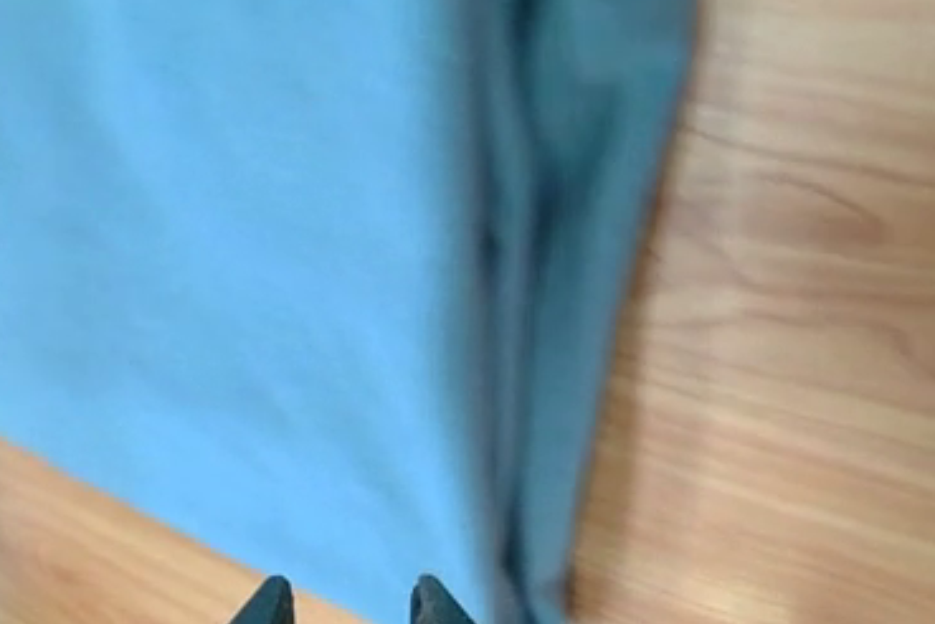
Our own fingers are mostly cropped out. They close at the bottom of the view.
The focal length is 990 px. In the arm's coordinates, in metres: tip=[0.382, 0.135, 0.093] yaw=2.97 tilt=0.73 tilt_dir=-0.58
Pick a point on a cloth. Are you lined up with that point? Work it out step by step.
Cloth: pixel (257, 161)
Going straight down, the gripper lands at: (564, 425)
Offset right in the image ≈ -0.070 m
Offset up in the image ≈ 0.041 m
Image right, in the arm's axes = (cos(yaw), sin(yaw)) = (cos(2.97), sin(2.97)) = (-0.985, 0.171)
Image up, in the arm's axes = (-sin(yaw), cos(yaw)) = (-0.171, -0.985)
Move = offset right × image right + offset up × image up = -0.070 × (-0.985, 0.171) + 0.041 × (-0.171, -0.985) = (0.062, -0.052) m
Goal = tip + move = (0.382, 0.135) + (0.062, -0.052) = (0.444, 0.083) m
Length of the move = √(0.062² + (-0.052)²) = 0.081 m
Lined up (within 0.02 m)? 0.081 ≥ 0.02, so no
